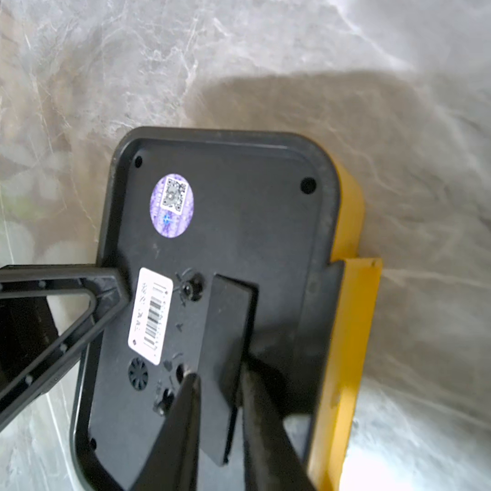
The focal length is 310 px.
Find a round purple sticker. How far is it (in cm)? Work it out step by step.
Location: (171, 203)
Edges: (170, 237), (173, 174)
Apparent size = sqrt((173 - 170)**2 + (237 - 174)**2) = 63 px
Physical size ~ 2.4 cm
Distance = focal length * physical size / apparent size = 310 * 2.4 / 63 = 11.8 cm
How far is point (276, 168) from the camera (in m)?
0.10
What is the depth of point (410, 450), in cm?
10.3
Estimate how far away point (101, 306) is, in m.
0.13
